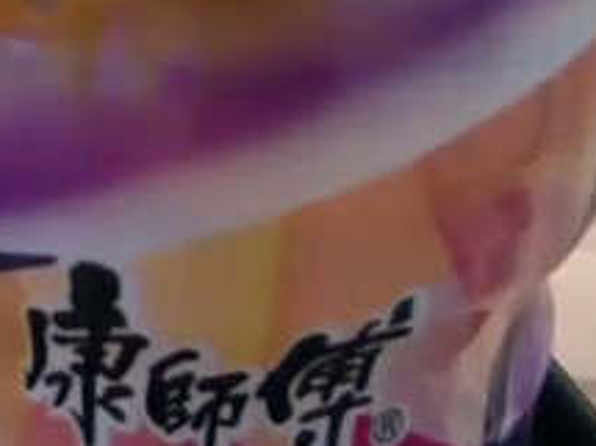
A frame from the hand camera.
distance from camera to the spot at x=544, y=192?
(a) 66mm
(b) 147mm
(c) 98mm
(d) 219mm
(a) 66mm
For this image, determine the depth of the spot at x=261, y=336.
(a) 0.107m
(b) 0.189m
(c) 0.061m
(c) 0.061m
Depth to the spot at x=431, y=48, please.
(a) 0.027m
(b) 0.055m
(b) 0.055m
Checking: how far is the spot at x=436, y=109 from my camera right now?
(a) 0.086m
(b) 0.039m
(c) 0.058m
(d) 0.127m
(c) 0.058m
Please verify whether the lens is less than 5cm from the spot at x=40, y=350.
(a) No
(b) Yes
(a) No
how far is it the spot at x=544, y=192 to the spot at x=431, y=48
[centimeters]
1.6cm
